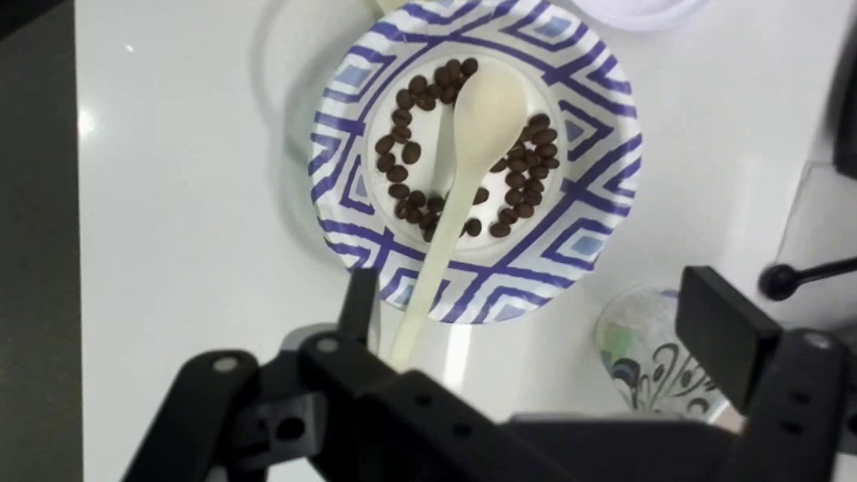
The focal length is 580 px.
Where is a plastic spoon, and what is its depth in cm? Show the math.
Location: (489, 117)
Endpoints: (407, 362), (505, 67)
Apparent size = √((505 − 407)² + (362 − 67)²) = 311 px
Actual size ≈ 16.1 cm
Distance = focal length × actual size / apparent size = 580 × 16.1 / 311 = 30.0 cm
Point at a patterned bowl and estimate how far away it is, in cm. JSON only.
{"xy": [510, 272], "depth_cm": 29.0}
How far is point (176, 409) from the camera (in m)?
0.095
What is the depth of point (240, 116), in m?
0.273
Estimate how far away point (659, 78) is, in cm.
29.5
